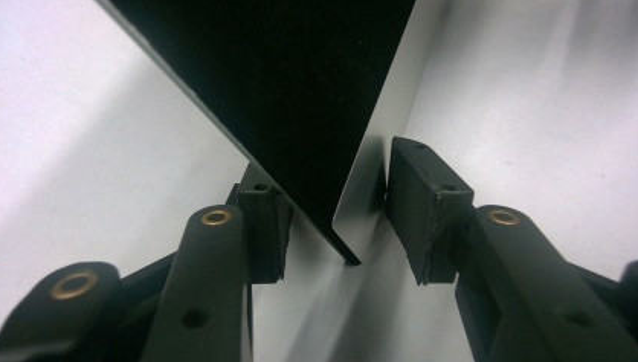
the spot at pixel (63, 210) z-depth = 12 cm
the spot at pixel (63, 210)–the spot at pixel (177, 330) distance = 10 cm
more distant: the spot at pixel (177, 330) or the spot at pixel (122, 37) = the spot at pixel (122, 37)
